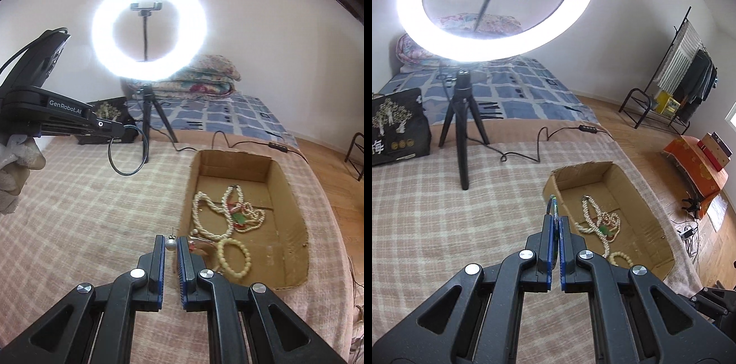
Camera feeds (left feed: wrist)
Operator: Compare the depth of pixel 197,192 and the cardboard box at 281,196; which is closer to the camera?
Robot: cardboard box at 281,196
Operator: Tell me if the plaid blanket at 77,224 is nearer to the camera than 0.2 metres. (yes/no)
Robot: no
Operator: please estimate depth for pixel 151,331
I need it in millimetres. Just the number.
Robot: 146
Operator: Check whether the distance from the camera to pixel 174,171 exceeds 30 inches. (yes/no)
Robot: no
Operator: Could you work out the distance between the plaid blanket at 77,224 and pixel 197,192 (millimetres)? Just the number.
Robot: 239
